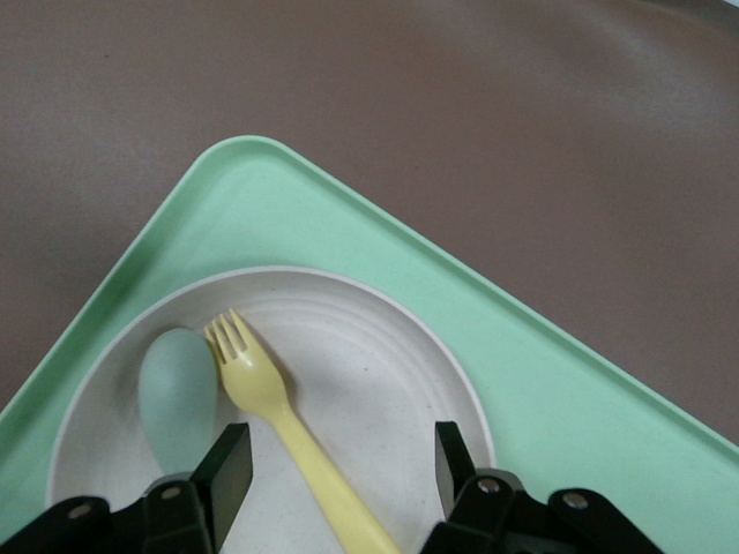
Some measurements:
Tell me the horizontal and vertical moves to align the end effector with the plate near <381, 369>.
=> 1.6 centimetres to the right / 0.7 centimetres up
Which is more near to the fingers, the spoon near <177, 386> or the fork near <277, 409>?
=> the fork
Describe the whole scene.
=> A light green tray lies on a plain brown surface, holding a whitish round plate. A yellow fork and a pale blue-green spoon rest on the plate. Two black gripper fingers reach in from the bottom edge of the photo.
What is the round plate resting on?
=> A light green tray
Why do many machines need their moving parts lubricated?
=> Lubrication reduces friction and wear between parts that rub together.
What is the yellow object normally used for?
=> Picking up and eating food
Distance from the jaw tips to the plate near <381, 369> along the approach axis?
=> 6.3 centimetres
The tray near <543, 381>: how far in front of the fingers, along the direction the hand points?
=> 6.7 centimetres
